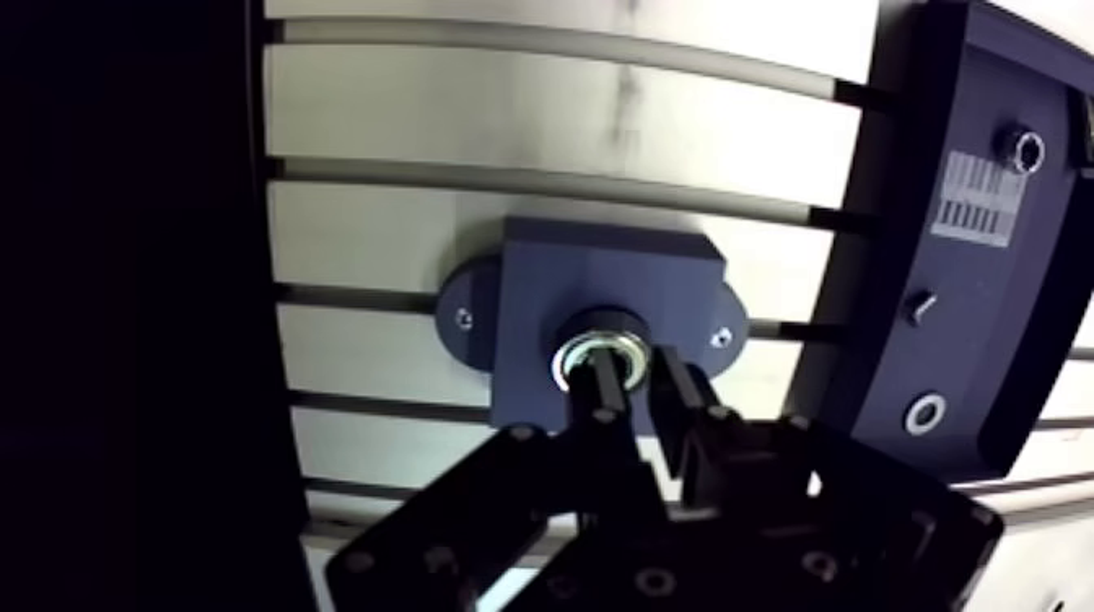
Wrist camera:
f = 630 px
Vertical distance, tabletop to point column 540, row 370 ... 2.4 cm
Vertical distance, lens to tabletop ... 21.0 cm
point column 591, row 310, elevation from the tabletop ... 2.4 cm
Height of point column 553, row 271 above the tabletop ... 2.4 cm
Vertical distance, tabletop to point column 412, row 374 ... 0.0 cm
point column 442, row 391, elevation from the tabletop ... 0.0 cm
